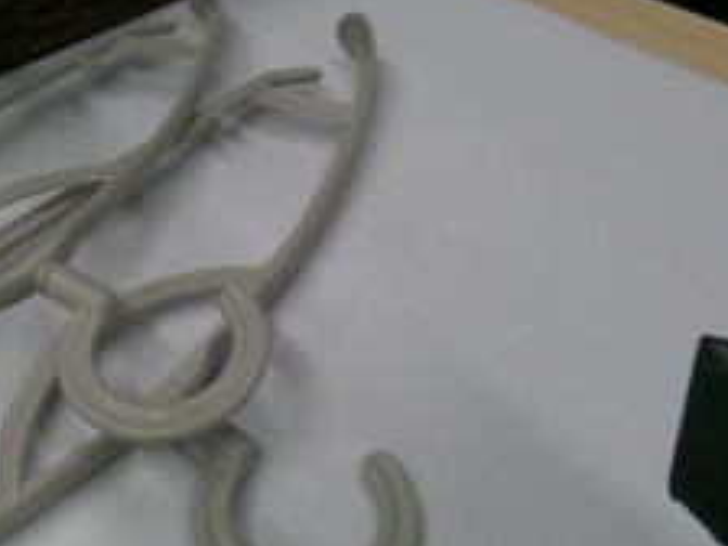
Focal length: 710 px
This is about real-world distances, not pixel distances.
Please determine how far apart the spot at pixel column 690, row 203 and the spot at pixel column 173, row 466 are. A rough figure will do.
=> Straight line: 23 centimeters.
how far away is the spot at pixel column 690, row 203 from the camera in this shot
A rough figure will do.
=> Estimated at 30 centimeters.
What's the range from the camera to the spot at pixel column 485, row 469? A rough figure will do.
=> About 22 centimeters from the camera.
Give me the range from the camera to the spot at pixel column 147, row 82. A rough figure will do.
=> I'd say 35 centimeters.
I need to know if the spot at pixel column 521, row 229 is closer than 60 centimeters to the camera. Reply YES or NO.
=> YES
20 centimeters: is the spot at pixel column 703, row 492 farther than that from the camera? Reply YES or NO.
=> NO
